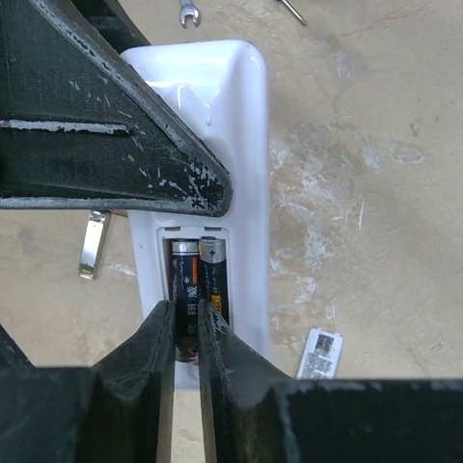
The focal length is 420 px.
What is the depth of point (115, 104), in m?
0.115
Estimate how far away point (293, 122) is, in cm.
30.5
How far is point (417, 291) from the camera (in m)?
0.286
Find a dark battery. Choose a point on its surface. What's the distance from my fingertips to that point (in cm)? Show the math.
Where the fingertips would meet: at (187, 311), depth ≈ 14.8 cm
Dark battery: at (183, 248), depth ≈ 14.1 cm
Ahead = object depth - fingertip depth = 14.1 - 14.8 = -0.7 cm
Right of the fingertips ≈ -0.1 cm
Down from the fingertips ≈ -2.2 cm
Straight-line distance = sqrt(ahead^2 + right^2 + down^2) = sqrt((-0.7)^2 + (-0.1)^2 + (-2.2)^2) = 2.3 cm
